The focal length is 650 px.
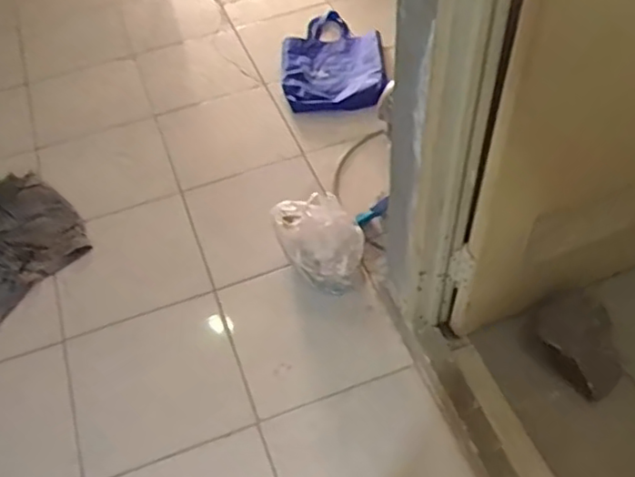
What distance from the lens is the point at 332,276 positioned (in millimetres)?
1726

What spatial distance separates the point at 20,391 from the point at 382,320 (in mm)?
946

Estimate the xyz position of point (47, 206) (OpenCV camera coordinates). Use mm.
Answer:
(-828, -99, 1998)

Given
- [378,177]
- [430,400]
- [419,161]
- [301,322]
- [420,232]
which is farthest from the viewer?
[378,177]

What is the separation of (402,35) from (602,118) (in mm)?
416

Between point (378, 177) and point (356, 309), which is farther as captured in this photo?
point (378, 177)

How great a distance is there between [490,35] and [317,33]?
1782 mm

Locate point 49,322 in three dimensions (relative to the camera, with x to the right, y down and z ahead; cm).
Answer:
(-73.6, 23.1, 178.7)

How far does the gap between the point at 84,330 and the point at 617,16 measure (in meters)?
1.45

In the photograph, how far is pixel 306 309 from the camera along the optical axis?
69.06 inches

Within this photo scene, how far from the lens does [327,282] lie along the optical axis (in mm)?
1756

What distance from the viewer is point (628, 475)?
1.49 m

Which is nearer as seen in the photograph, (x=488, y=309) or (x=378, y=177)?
(x=488, y=309)

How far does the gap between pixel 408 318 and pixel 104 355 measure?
80.2 centimetres

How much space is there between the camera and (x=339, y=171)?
2.15 metres

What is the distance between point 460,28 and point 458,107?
159 mm

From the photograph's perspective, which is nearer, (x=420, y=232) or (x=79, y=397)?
(x=420, y=232)

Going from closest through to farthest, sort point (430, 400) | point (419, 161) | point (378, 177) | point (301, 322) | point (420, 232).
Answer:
point (419, 161) → point (420, 232) → point (430, 400) → point (301, 322) → point (378, 177)

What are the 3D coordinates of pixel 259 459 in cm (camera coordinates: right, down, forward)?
(-13.3, 50.8, 149.8)

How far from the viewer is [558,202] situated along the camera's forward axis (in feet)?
4.51

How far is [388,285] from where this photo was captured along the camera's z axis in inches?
70.04

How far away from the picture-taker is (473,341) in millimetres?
1645

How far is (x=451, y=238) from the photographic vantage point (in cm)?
137.6
